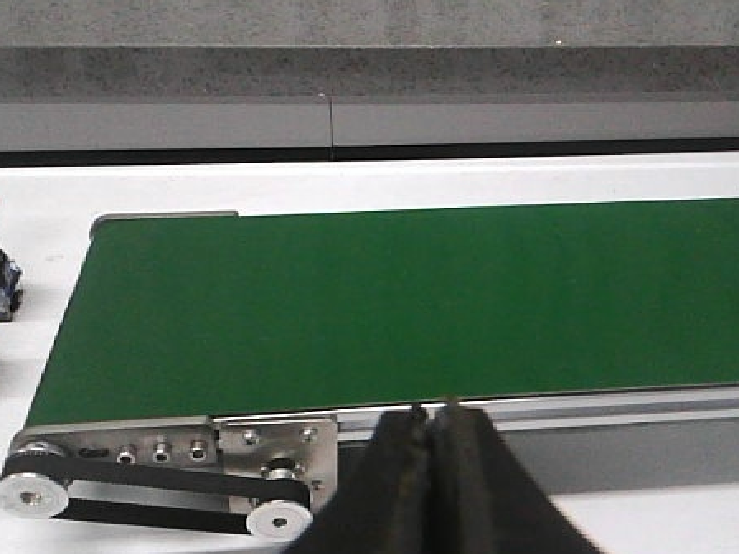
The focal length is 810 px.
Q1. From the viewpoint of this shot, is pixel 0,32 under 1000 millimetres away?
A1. yep

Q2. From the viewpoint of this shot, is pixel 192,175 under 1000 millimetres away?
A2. yep

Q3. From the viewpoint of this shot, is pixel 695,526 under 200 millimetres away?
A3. nope

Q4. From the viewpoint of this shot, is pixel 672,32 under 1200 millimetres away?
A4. yep

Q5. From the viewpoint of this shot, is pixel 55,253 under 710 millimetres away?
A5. yep

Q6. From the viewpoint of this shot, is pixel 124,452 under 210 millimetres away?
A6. nope

